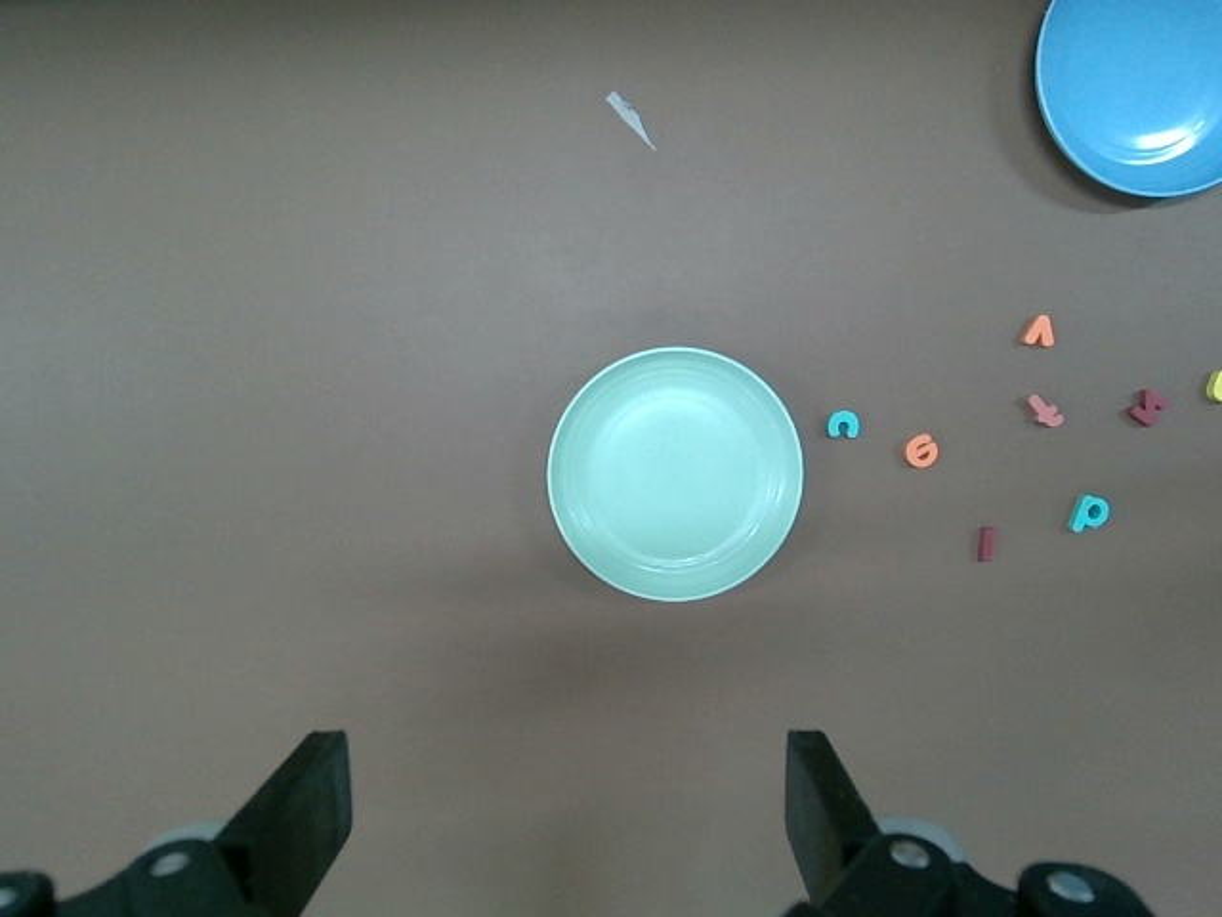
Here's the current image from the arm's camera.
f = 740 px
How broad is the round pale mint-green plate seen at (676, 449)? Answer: 19.6 centimetres.
